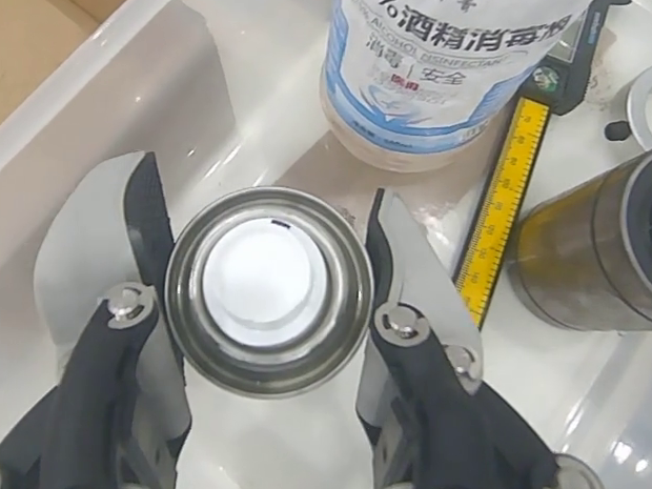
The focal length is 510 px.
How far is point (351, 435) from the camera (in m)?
0.183
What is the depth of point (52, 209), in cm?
14.0
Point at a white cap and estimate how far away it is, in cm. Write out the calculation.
Pixel: (264, 278)
Opposite edges: (264, 219), (264, 346)
Apparent span = 346 - 219 = 127 px
True span: about 2.5 cm
Depth = focal length * true span / apparent span = 510 * 2.5 / 127 = 10.0 cm
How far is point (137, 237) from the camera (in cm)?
11.3
